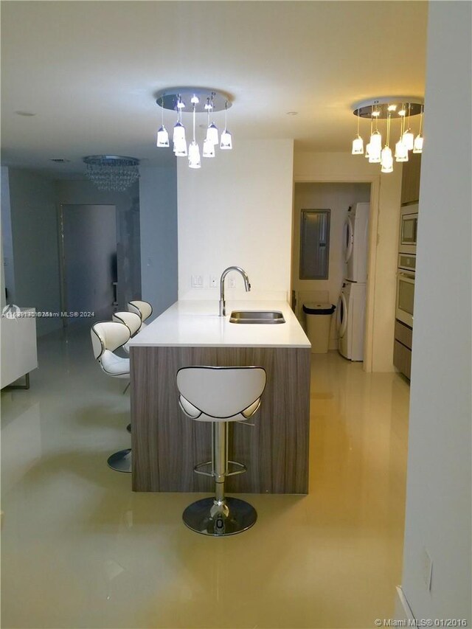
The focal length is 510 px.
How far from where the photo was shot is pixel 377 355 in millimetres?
5789

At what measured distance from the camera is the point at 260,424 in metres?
3.07

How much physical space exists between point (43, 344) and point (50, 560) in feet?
16.1

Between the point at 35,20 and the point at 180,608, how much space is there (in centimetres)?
248

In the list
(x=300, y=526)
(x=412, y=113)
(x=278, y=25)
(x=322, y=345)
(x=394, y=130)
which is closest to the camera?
(x=278, y=25)

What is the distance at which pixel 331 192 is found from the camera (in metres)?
6.89

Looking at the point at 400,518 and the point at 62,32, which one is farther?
the point at 400,518

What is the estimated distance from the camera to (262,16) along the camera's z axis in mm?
1998

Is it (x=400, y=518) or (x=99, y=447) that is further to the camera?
(x=99, y=447)

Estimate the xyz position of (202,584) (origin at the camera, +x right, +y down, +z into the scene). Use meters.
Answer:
(-0.15, 1.20, 2.27)

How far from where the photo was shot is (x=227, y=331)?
3277mm

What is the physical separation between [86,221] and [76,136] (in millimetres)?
3353

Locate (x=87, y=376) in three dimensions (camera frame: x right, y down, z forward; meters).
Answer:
(-1.62, 0.68, 5.59)

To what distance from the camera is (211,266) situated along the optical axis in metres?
4.70

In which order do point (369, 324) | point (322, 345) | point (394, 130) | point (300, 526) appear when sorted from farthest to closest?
point (322, 345), point (369, 324), point (394, 130), point (300, 526)

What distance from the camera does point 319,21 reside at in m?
2.04

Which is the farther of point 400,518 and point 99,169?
point 99,169

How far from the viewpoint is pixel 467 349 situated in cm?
128

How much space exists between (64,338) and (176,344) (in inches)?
192

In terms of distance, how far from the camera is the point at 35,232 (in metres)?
7.11

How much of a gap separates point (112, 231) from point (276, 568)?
20.0 feet

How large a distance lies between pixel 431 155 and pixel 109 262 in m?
6.54

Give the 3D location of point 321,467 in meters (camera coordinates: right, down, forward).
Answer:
(0.58, 1.03, 3.43)
